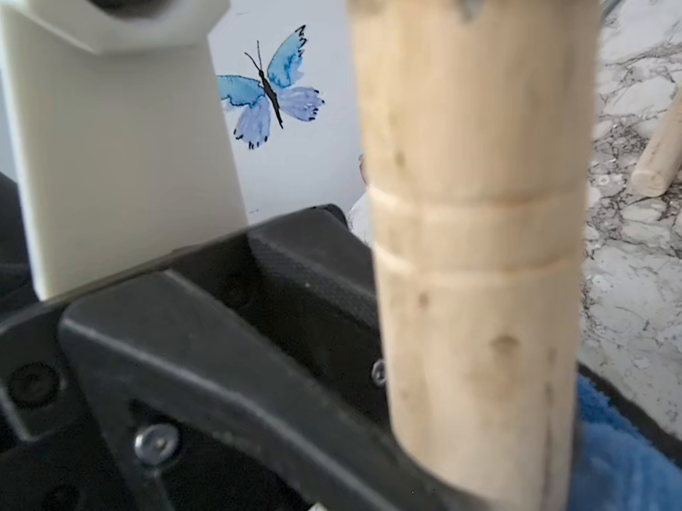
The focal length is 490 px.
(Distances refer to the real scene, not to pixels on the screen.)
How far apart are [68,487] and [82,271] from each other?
3.9 centimetres

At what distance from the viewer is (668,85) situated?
340 mm

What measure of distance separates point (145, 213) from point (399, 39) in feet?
0.27

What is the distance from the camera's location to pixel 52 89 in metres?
0.09

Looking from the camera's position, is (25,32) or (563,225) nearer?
(563,225)

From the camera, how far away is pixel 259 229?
0.390 feet

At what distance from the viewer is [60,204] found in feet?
0.33

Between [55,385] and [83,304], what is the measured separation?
15 millimetres

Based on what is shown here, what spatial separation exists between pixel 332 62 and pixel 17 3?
553 millimetres

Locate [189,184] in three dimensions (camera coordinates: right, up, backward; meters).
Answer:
(-0.031, 0.014, -0.113)

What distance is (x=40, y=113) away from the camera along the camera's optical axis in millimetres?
93

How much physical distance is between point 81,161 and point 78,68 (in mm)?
15

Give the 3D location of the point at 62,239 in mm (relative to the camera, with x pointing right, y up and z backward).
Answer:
(-50, 2, -102)

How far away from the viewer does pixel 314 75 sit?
1.975 ft

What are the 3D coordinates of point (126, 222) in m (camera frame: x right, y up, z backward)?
(-0.041, 0.006, -0.108)

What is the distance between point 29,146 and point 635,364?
0.27 m

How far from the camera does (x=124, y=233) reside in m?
0.11

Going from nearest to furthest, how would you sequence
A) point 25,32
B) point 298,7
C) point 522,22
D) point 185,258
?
point 522,22
point 25,32
point 185,258
point 298,7

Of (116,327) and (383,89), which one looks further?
(116,327)

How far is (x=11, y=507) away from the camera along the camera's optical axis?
0.10 meters

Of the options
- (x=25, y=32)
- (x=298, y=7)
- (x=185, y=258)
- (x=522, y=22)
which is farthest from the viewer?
(x=298, y=7)

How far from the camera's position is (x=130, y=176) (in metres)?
0.10
